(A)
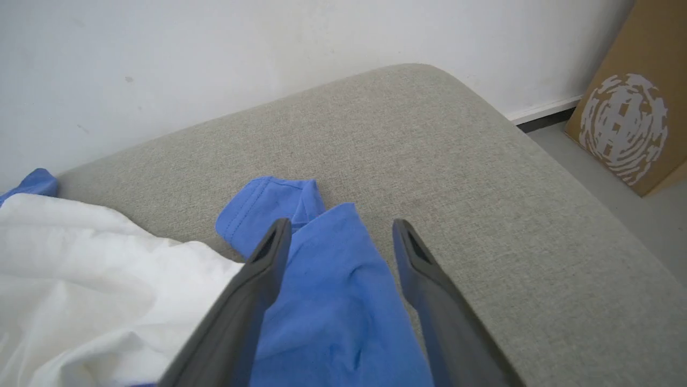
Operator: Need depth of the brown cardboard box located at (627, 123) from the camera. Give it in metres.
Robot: 0.518
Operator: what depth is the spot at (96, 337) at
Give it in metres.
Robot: 0.165
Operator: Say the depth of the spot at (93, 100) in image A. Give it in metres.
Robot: 0.399
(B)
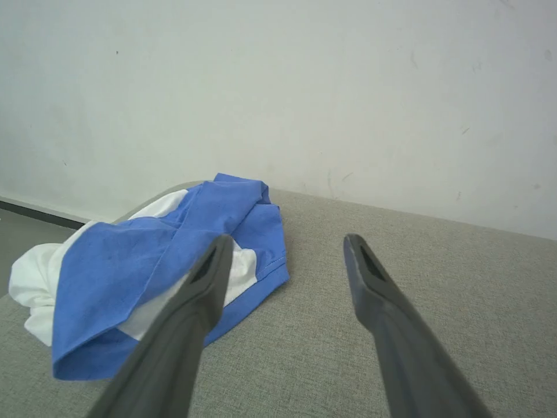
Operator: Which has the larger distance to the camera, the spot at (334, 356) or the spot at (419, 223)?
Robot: spot at (419, 223)
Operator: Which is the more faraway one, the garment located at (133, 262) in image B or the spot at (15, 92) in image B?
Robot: spot at (15, 92) in image B
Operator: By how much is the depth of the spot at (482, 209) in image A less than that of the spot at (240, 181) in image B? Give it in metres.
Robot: 0.167
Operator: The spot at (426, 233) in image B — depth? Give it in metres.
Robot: 0.387
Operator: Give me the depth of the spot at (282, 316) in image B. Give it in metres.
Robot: 0.264
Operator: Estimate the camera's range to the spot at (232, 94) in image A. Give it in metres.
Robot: 0.451
